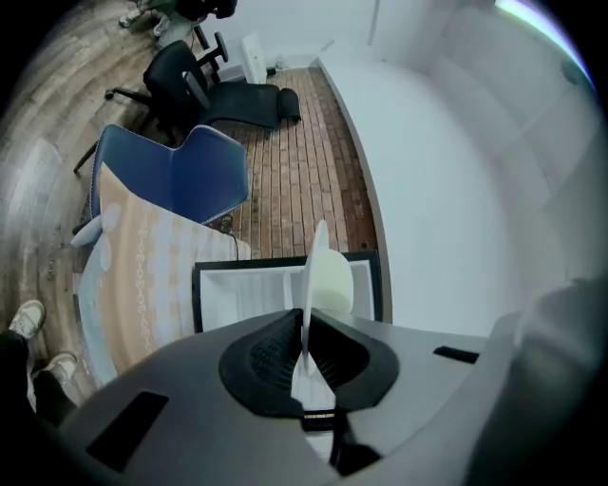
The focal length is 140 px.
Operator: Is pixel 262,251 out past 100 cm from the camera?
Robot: no
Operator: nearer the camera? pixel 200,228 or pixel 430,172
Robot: Pixel 200,228 is closer.
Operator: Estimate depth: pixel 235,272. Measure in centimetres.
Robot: Around 32.1 cm.
